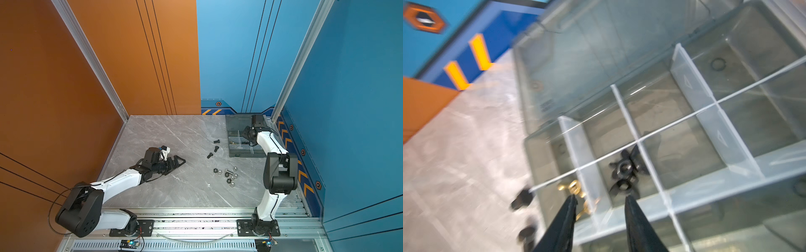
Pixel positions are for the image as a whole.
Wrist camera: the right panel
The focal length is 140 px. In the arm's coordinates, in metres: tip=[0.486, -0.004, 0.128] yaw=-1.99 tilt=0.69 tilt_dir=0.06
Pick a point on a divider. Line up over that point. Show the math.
Divider: pixel (590, 181)
Spot straight below the gripper: (624, 174)
Gap right in the picture ≈ -0.037 m
Gap up in the picture ≈ -0.005 m
Picture right, in the arm's axes = (cos(yaw), sin(yaw)) = (cos(-1.99), sin(-1.99)) = (-0.407, -0.913)
Picture up, in the arm's axes = (-sin(yaw), cos(yaw)) = (0.913, -0.407)
Move = gap right × picture right + gap up × picture up = -0.037 × (-0.407, -0.913) + (-0.005) × (0.913, -0.407) = (0.010, 0.036) m
Target = tip + move = (0.486, -0.004) + (0.010, 0.036) = (0.496, 0.032) m
Distance to move = √(0.010² + 0.036²) = 0.037 m
Lined up before the move (within 0.02 m)? 0.037 ≥ 0.02, so no
